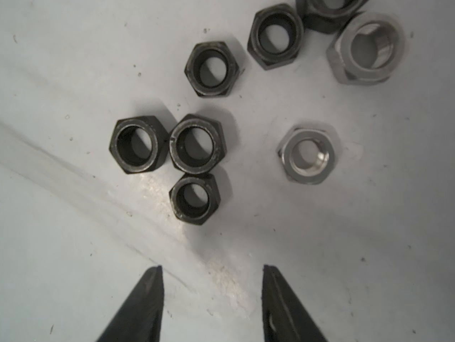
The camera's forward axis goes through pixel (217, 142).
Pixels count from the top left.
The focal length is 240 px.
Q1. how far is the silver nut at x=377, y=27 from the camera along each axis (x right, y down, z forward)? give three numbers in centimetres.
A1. (6.2, -4.1, 9.1)

